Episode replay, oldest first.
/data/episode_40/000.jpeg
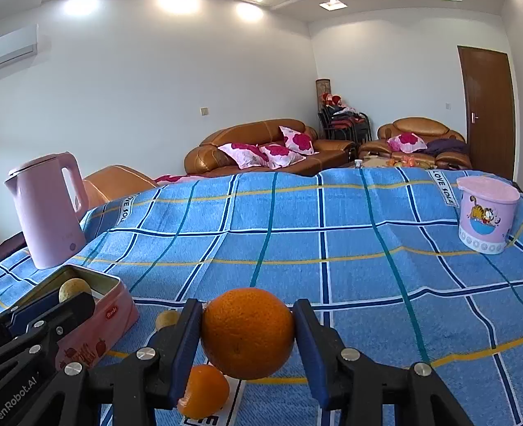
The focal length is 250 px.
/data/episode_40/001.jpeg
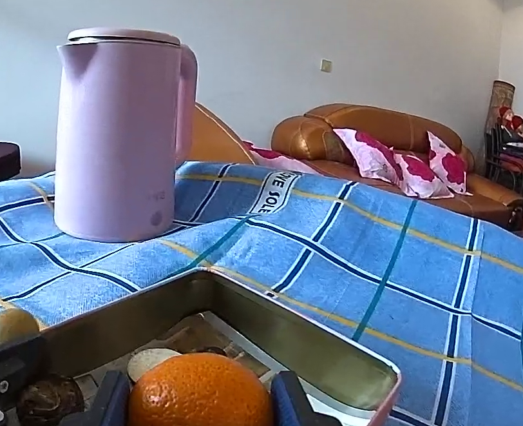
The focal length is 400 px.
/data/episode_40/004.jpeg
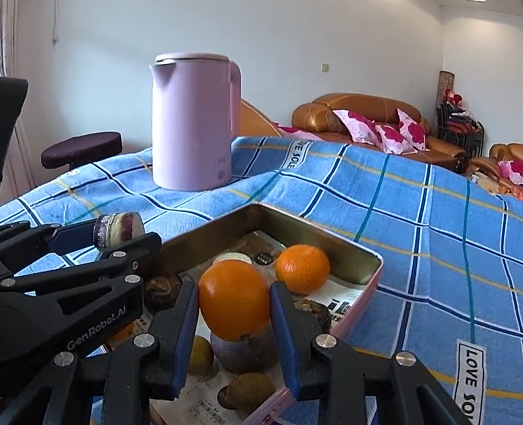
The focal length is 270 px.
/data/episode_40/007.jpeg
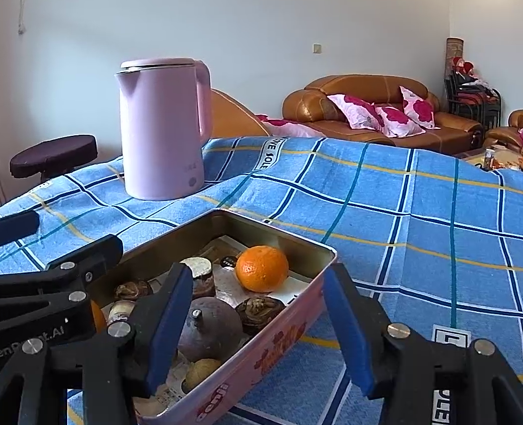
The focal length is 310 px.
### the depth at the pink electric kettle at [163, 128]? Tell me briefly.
That's 42.3 centimetres.

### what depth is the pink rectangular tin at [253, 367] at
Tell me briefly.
Around 17.9 centimetres.

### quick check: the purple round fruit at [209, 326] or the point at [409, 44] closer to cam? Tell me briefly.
The nearer one is the purple round fruit at [209, 326].

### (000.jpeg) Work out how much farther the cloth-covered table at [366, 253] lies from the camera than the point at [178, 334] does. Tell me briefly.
20.7 centimetres farther.

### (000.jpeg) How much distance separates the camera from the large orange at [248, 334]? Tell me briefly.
9.6 centimetres or so.

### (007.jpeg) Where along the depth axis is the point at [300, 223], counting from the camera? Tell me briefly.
Close to 39.4 centimetres.

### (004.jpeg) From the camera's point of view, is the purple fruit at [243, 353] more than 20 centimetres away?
No.

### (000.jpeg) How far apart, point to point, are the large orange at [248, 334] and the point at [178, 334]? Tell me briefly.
Best guess: 3.0 centimetres.

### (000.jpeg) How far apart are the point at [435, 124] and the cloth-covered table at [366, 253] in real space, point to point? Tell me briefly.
It comes to 374.7 centimetres.

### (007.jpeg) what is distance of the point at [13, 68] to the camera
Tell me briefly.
Roughly 148.0 centimetres from the viewpoint.

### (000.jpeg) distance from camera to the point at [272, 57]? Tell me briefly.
That's 329.2 centimetres.

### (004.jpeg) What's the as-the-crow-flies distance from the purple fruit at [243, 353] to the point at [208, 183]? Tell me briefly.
Roughly 31.8 centimetres in a straight line.

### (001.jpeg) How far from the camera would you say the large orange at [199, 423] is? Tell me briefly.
Approximately 9.3 centimetres.

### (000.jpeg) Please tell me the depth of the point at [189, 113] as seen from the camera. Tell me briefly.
Roughly 257.0 centimetres.

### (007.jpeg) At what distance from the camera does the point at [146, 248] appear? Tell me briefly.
27.3 centimetres from the camera.

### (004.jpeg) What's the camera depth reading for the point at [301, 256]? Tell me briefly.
Looks like 22.4 centimetres.

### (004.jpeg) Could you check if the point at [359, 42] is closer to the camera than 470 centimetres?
Yes.

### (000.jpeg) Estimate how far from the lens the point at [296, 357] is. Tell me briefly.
Roughly 17.0 centimetres.

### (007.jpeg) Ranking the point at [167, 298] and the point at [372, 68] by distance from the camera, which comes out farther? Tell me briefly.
Farther: the point at [372, 68]

